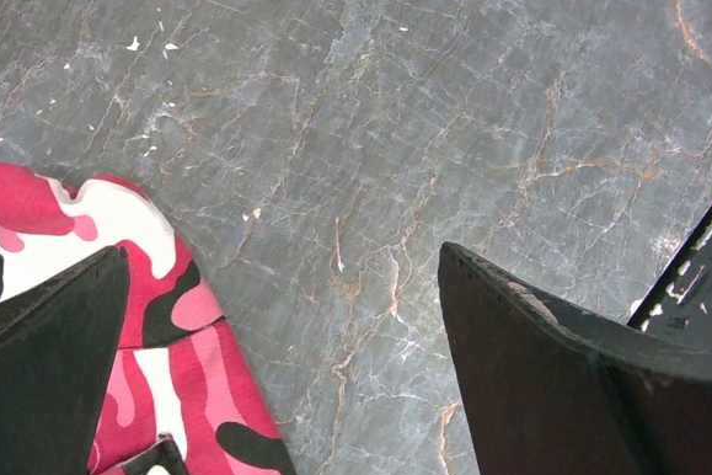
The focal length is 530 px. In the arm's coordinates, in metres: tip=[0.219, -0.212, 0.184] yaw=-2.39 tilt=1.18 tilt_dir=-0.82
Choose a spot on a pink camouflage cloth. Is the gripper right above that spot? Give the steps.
Pink camouflage cloth: at (187, 430)
Where the gripper would land: (285, 307)
Gap right in the picture ≈ -0.050 m
Gap up in the picture ≈ -0.064 m
Picture right, in the arm's axes = (cos(yaw), sin(yaw)) = (cos(-2.39), sin(-2.39)) = (-0.731, -0.683)
Picture up, in the arm's axes = (-sin(yaw), cos(yaw)) = (0.683, -0.731)
Move = gap right · picture right + gap up · picture up = -0.050 · (-0.731, -0.683) + (-0.064) · (0.683, -0.731) = (-0.007, 0.081) m
Goal = tip + move = (0.219, -0.212) + (-0.007, 0.081) = (0.212, -0.131) m
Distance to move = √((-0.007)² + 0.081²) = 0.081 m
Lined up (within 0.02 m)? 0.081 ≥ 0.02, so no
